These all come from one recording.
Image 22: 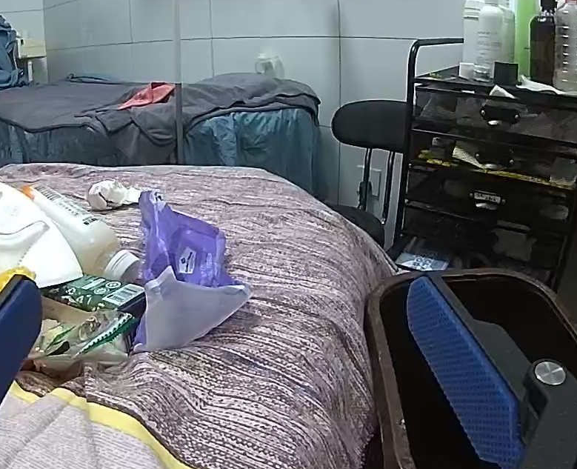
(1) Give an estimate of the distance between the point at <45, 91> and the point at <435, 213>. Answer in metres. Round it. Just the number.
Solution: 1.9
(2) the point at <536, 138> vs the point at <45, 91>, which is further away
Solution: point at <45, 91>
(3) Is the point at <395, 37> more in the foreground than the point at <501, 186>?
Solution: no
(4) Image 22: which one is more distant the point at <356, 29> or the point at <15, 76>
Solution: point at <15, 76>
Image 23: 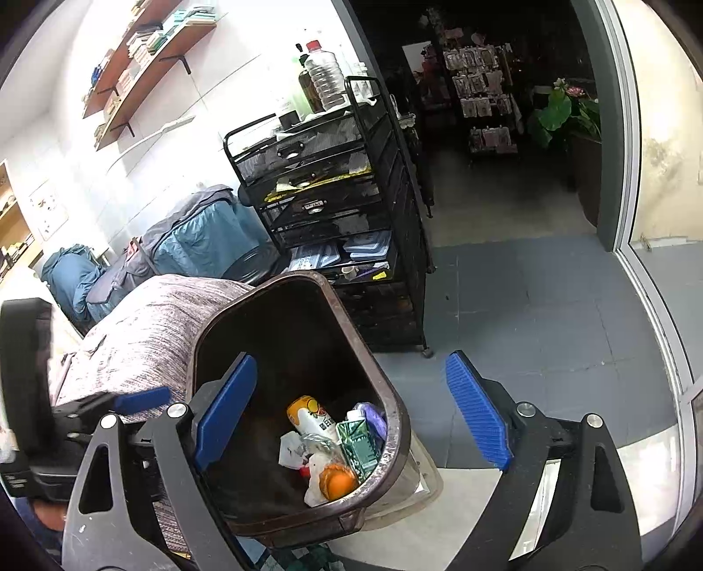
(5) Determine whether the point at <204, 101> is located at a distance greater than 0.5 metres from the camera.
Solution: yes
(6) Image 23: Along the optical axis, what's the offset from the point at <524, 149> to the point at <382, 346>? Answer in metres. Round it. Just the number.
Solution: -1.0
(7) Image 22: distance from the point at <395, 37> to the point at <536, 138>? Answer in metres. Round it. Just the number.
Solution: 0.7
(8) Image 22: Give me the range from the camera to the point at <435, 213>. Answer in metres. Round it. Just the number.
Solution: 0.8
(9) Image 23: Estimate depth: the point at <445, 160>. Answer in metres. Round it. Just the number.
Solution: 2.4
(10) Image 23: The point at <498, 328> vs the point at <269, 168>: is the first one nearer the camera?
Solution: no
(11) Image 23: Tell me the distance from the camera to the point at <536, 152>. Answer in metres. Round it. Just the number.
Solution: 2.0
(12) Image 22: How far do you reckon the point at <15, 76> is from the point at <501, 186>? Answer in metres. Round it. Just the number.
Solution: 2.4
